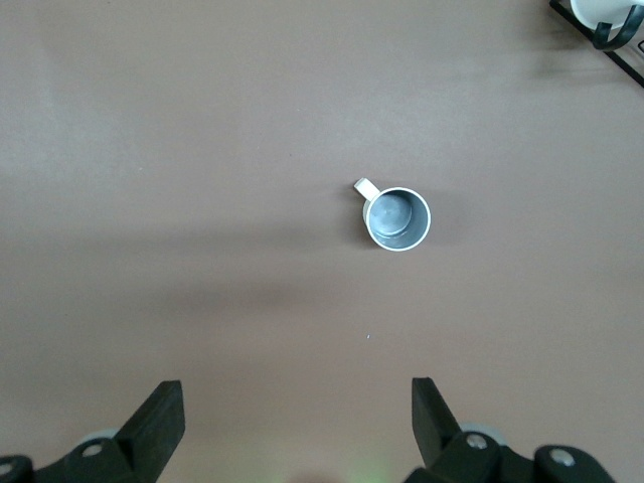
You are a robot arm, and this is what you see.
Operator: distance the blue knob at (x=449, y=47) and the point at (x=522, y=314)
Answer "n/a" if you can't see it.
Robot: n/a
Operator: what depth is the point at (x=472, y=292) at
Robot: Approximately 61.8 cm.
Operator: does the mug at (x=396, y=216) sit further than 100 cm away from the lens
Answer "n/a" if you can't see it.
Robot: No.
